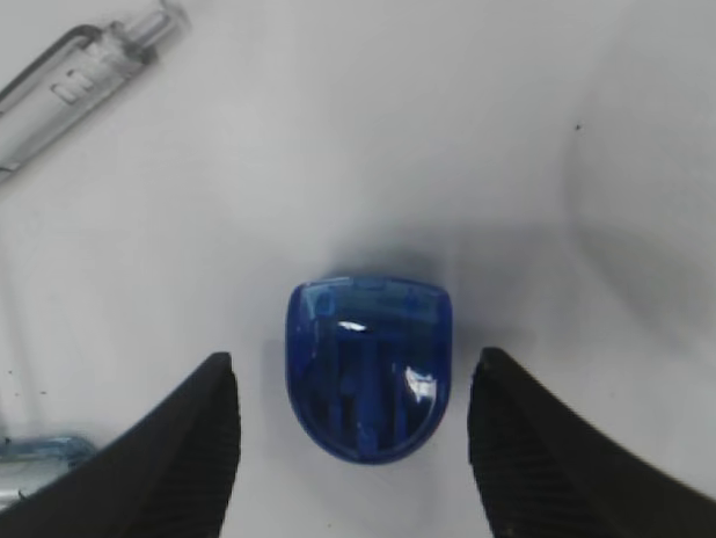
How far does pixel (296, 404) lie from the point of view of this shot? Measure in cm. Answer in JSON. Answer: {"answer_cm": 12.8}
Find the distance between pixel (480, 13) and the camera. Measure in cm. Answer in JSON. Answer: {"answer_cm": 11.9}
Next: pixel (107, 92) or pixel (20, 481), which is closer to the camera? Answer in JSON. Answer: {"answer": "pixel (107, 92)"}
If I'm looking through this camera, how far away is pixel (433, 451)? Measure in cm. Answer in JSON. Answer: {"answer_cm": 14.5}
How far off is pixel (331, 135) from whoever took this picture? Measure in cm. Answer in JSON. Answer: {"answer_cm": 12.8}
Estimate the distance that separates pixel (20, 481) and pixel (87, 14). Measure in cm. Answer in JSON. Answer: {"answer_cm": 11.8}
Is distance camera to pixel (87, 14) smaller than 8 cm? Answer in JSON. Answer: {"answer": false}
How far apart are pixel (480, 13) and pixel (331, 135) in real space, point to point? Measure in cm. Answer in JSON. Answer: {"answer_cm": 4.1}
